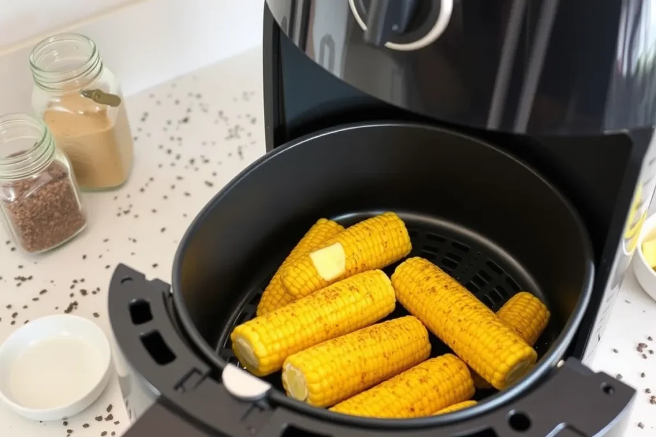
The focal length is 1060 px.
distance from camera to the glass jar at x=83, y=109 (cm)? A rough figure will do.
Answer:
~74 cm
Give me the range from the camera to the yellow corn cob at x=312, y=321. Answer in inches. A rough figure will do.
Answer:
~22 in
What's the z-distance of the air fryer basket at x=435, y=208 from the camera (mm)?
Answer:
~655 mm
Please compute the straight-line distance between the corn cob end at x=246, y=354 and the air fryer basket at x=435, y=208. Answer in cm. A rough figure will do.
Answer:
~16 cm
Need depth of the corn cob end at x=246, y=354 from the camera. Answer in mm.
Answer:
~561 mm
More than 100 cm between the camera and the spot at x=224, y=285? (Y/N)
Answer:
N
